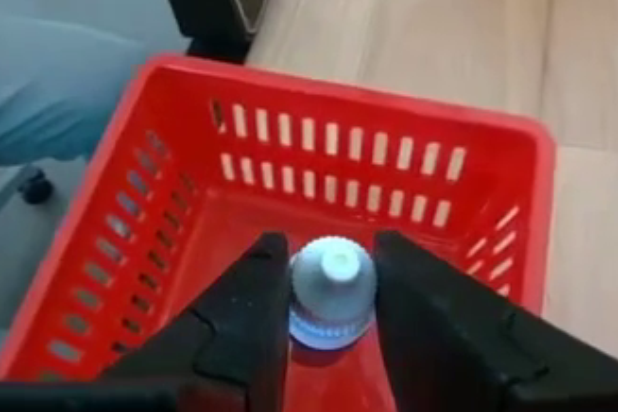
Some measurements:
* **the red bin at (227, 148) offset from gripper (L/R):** Left 2.5 cm
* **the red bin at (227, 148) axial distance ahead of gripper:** 8.6 cm
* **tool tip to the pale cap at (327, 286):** 1.1 cm
